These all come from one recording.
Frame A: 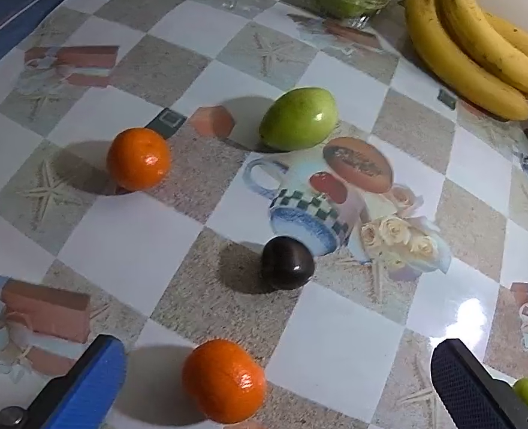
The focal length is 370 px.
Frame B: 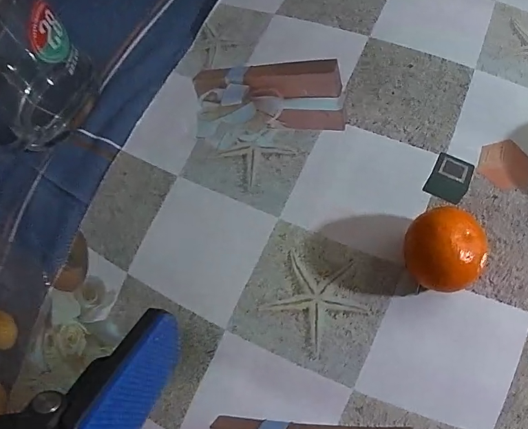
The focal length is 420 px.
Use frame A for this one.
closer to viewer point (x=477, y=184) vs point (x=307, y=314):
point (x=307, y=314)
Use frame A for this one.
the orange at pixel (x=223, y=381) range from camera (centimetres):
14
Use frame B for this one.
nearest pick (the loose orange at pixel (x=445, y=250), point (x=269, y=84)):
loose orange at pixel (x=445, y=250)
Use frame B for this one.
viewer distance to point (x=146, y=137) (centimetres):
26
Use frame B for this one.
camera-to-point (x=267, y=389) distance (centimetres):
19
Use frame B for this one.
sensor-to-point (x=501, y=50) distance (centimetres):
21
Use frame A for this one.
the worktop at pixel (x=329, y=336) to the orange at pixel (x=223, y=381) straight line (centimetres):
8
